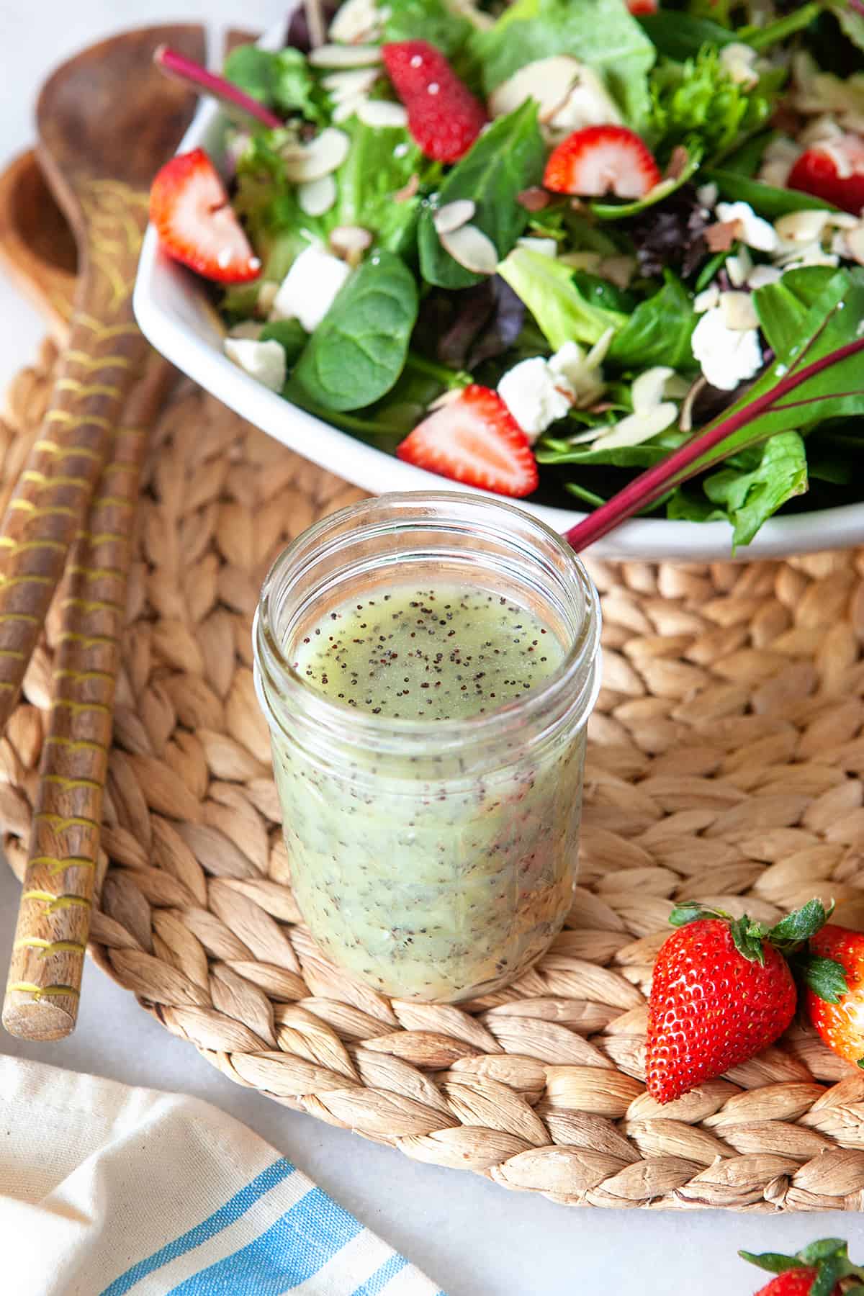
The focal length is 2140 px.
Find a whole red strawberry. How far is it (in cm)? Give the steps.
Pixel: (719, 993)
Edge pixels: (649, 1091), (815, 900)
Size in pixels = sqrt((815 - 649)^2 + (1091 - 900)^2) = 253 px
Actual size: about 5.6 cm
Depth = focal length * actual size / size in pixels = 2140 * 5.6 / 253 = 47.4 cm
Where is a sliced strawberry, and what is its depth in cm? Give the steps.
Pixel: (474, 445)
Edge pixels: (417, 427), (536, 466)
Size in pixels = sqrt((536 - 417)^2 + (466 - 427)^2) = 125 px
Actual size: about 3.2 cm
Depth = focal length * actual size / size in pixels = 2140 * 3.2 / 125 = 54.8 cm
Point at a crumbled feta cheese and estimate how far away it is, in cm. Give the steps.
Pixel: (309, 286)
Edge pixels: (289, 319), (330, 254)
Size in pixels = sqrt((330 - 289)^2 + (319 - 254)^2) = 77 px
Actual size: about 2.1 cm
Depth = focal length * actual size / size in pixels = 2140 * 2.1 / 77 = 58.4 cm
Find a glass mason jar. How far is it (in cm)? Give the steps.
Pixel: (429, 790)
Edge pixels: (421, 495), (437, 1001)
Size in pixels = sqrt((437 - 421)^2 + (1001 - 495)^2) = 506 px
Actual size: about 11.3 cm
Depth = focal length * actual size / size in pixels = 2140 * 11.3 / 506 = 47.8 cm
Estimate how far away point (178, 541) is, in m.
0.61
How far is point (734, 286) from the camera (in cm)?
56.3
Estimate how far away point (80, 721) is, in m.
0.54
